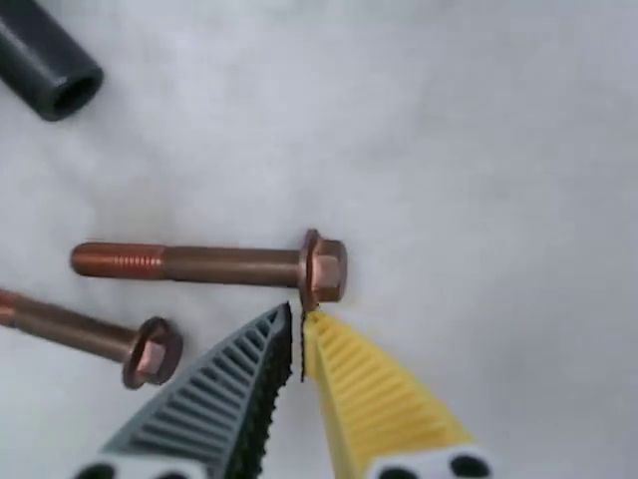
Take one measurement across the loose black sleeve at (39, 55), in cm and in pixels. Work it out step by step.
Physical size ≈ 2.1 cm
Opposite edges: (8, 86), (64, 31)
Size in pixels = √((64 - 8)² + (86 - 31)²) = 78 px
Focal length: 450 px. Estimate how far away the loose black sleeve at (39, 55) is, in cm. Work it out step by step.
Distance = focal length × physical size / size in pixels = 450 × 2.1 / 78 = 12.1 cm
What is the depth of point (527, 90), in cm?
12.0
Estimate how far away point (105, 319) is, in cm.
16.0
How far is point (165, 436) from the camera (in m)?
0.085
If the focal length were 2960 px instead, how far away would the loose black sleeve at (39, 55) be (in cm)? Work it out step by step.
Distance = focal length × physical size / size in pixels = 2960 × 2.1 / 78 = 79.7 cm
